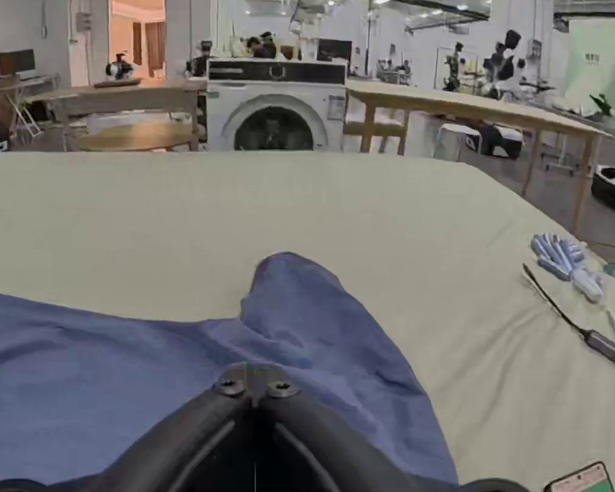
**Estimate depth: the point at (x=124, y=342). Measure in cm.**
The camera is 30.5 cm from the point at (x=124, y=342).

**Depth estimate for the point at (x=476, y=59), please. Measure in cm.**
It's 543.5 cm away.

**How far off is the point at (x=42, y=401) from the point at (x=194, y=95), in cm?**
Straight line: 143.3 cm.

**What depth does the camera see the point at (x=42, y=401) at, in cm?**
22.1 cm, roughly.

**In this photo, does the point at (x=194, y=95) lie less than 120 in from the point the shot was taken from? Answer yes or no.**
yes

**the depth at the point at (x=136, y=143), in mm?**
That's 1566 mm.

